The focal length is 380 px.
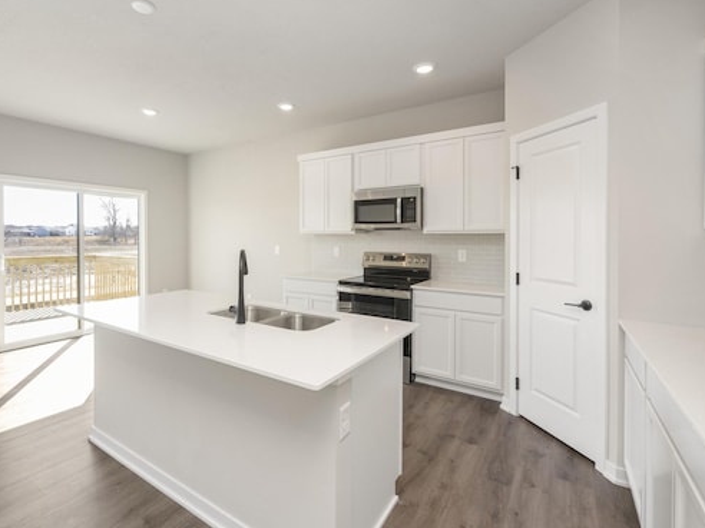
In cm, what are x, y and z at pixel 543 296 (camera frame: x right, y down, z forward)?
(129, 22, 277)

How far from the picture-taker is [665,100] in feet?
7.11

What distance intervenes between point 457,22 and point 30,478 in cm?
382

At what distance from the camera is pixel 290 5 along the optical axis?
2269 millimetres

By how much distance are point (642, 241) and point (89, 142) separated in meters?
5.86

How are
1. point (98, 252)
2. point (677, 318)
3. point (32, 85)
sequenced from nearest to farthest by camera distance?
point (677, 318) → point (32, 85) → point (98, 252)

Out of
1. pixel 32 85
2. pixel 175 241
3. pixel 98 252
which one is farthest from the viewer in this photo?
pixel 175 241

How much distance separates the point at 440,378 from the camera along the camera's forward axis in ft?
11.7

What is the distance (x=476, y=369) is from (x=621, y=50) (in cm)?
240

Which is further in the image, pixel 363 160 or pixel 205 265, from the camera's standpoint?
pixel 205 265

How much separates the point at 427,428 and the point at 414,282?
5.00ft

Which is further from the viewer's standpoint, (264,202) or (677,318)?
(264,202)

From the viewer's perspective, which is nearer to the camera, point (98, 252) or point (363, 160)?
point (363, 160)

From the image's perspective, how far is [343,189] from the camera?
431cm

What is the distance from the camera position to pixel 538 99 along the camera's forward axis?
9.23 feet

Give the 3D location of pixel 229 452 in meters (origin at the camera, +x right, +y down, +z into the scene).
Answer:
(-0.58, 0.88, 1.73)

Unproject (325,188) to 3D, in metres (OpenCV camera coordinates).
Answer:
(-0.33, -0.89, 4.45)

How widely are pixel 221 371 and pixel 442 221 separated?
8.66 ft

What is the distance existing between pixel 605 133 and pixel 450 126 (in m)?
1.87

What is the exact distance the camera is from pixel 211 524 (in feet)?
5.79

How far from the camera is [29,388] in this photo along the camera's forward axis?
10.3 feet

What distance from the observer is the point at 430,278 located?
4095 millimetres

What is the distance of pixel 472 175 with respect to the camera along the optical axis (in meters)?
3.54
